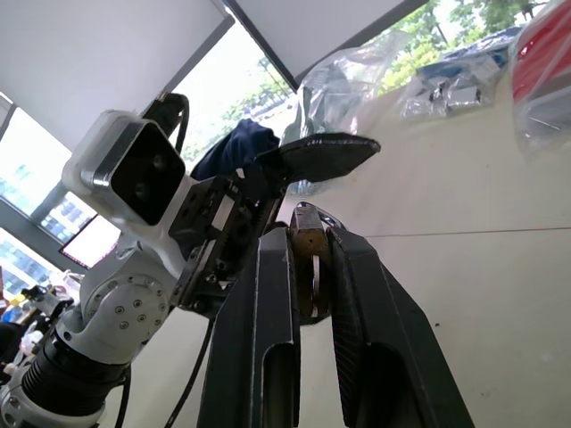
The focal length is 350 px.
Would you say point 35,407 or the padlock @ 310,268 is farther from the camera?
point 35,407
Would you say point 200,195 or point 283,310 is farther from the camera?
point 200,195
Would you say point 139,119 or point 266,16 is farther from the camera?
point 266,16
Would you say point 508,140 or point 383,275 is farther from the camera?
point 508,140
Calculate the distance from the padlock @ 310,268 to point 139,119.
11.6 centimetres
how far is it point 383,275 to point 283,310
2.3 centimetres
